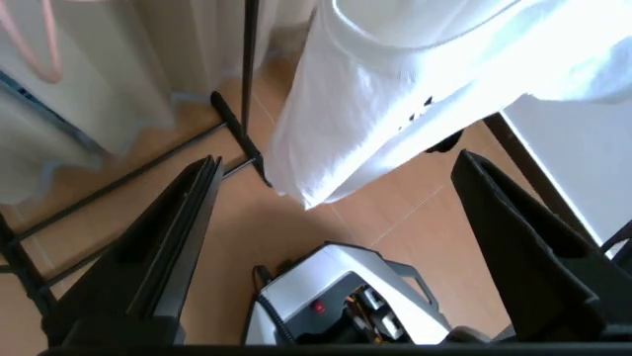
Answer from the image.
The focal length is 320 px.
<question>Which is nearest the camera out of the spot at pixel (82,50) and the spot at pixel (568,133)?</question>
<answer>The spot at pixel (82,50)</answer>
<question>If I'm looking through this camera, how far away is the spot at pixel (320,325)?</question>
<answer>Roughly 88.9 cm</answer>
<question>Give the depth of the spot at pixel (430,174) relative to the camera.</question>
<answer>Roughly 137.0 cm</answer>
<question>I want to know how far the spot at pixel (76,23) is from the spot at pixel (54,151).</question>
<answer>Roughly 44.9 cm</answer>
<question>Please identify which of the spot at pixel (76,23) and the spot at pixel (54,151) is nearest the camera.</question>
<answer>The spot at pixel (76,23)</answer>
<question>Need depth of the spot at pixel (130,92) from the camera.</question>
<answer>Roughly 89.8 cm</answer>
